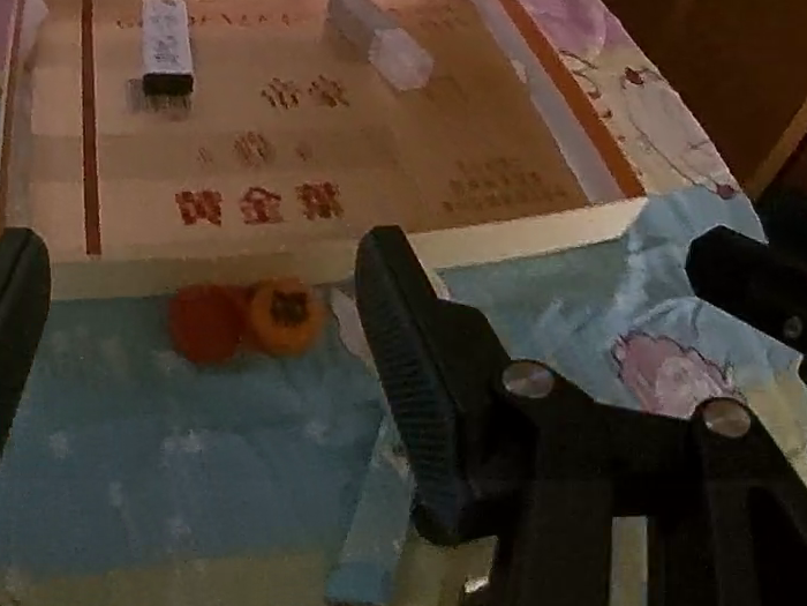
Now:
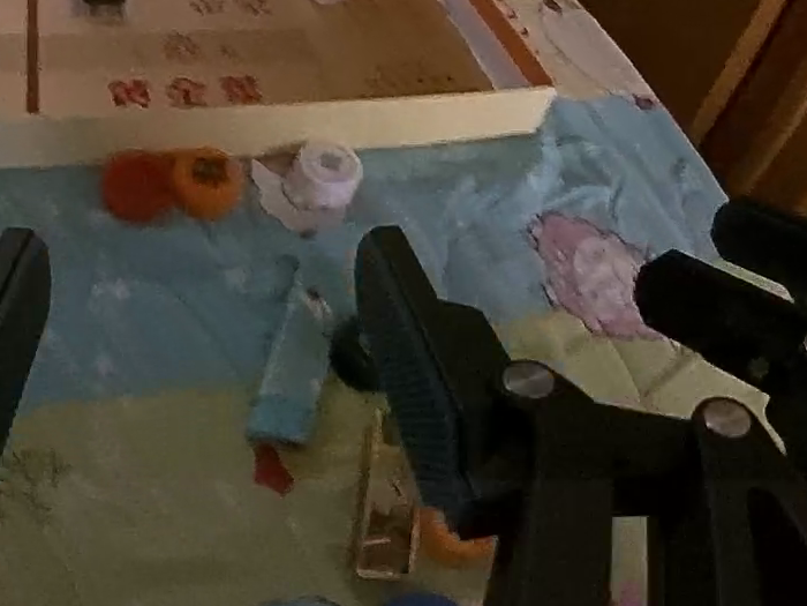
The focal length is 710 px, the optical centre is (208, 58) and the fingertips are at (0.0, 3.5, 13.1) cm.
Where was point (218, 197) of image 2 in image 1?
[299, 337]
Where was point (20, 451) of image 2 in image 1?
out of view
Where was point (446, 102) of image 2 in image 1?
[538, 221]
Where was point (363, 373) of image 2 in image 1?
[442, 524]
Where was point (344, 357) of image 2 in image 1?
[424, 511]
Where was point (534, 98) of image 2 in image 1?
[626, 210]
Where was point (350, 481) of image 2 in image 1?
out of view
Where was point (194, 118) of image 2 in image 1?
[269, 237]
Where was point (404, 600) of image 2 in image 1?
out of view
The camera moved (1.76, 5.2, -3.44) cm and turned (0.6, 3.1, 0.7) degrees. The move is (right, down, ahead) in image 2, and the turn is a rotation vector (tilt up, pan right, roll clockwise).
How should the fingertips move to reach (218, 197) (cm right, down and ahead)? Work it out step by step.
Same point in image 1: (299, 337)
Lens distortion: too large to triangulate
Estimated depth ≈ 29.0 cm
Right of the camera = (x - centre x) × depth / focal length = (218 - 208) × 29.0 / 710 = 0.4 cm
Down from the camera = (y - centre y) × depth / focal length = (197 - 58) × 29.0 / 710 = 5.7 cm
Offset = (right, down, depth) - fingertips = (0.4, 5.7, 29.0) - (0.0, 3.5, 13.1) = (0.4, 2.2, 15.9) cm
Would the fingertips close on that exact spot? no
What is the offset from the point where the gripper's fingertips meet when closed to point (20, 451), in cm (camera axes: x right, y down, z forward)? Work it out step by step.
Same point in image 1: out of view, so can't triangulate
Estimated depth ≈ 20.3 cm
Right of the camera ≈ -6.2 cm
Down from the camera ≈ 13.0 cm
Offset = (right, down, depth) - fingertips = (-6.2, 13.0, 20.3) - (0.0, 3.5, 13.1) = (-6.2, 9.5, 7.2) cm
Would the fingertips close on that exact spot? no
